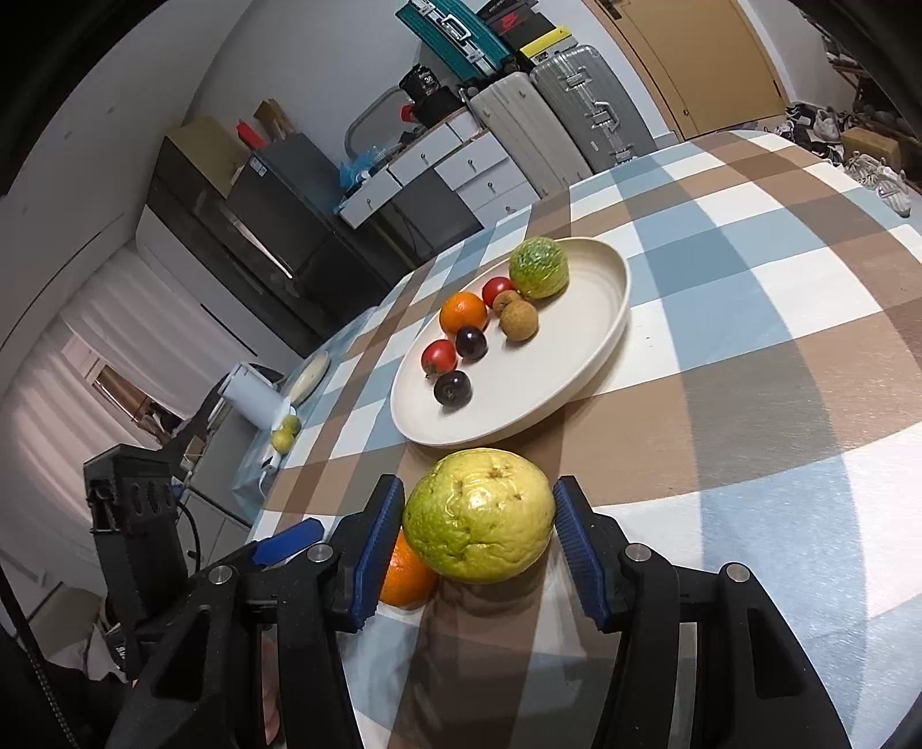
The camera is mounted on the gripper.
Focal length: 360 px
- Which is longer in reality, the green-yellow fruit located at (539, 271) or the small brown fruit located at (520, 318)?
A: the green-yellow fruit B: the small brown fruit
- A
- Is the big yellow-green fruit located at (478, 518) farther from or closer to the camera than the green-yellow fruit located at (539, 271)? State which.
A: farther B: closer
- B
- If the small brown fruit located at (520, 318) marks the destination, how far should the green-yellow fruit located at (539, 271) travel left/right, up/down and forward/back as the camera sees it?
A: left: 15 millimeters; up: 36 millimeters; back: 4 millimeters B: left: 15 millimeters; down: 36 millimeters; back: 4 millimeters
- B
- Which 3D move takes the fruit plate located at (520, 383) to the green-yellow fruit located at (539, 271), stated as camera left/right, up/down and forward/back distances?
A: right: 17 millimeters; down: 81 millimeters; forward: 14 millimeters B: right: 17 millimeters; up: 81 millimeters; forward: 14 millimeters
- B
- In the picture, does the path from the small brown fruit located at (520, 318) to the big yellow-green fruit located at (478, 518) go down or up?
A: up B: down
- B
